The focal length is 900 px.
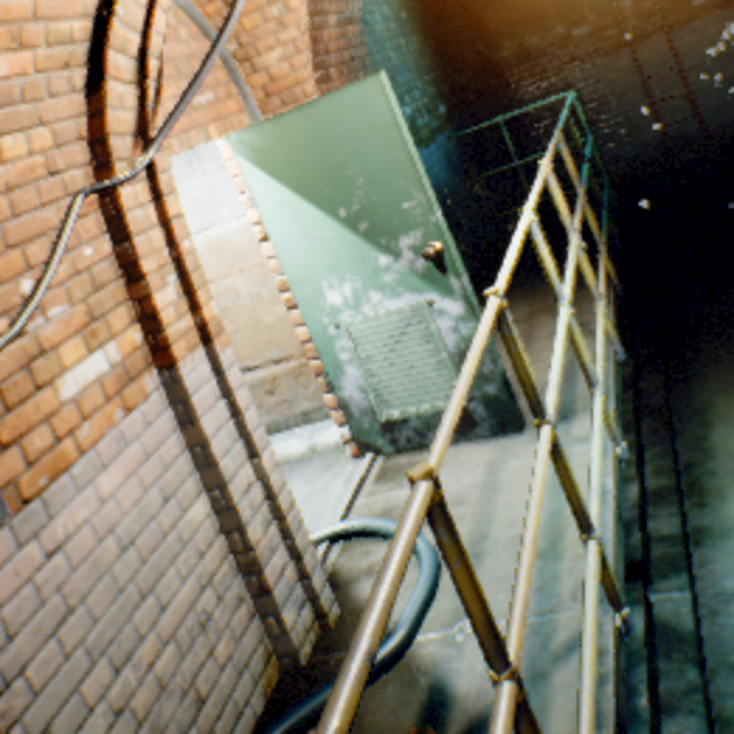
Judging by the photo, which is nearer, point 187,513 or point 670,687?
point 187,513

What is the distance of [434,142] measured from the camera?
8.87 metres

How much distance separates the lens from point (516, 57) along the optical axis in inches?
426

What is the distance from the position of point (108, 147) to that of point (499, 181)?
833 cm

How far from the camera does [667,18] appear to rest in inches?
402

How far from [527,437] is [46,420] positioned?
2.81 m

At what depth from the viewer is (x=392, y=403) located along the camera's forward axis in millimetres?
5407

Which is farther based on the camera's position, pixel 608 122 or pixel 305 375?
pixel 608 122

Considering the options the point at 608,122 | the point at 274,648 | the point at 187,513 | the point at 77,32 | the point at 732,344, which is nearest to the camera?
the point at 77,32

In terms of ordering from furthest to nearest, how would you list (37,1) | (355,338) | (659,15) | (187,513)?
(659,15) > (355,338) > (187,513) > (37,1)

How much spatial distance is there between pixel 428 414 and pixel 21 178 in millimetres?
2949

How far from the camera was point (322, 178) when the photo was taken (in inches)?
195

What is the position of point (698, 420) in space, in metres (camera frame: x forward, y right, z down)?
(6.66, 2.34, 0.31)

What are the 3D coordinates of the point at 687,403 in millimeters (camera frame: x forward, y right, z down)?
(6941, 2364, 203)

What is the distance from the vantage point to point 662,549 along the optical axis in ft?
17.3

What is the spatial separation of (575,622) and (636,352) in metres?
4.61

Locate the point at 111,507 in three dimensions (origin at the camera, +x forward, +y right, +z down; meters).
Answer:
(3.27, -0.89, 0.45)

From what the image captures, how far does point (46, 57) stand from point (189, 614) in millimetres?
2093

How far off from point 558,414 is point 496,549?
1.21 metres

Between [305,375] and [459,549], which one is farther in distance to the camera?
[305,375]

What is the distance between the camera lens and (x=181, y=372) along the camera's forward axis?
143 inches

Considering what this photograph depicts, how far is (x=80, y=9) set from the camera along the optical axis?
10.4 ft

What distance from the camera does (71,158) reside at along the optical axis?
3263 mm
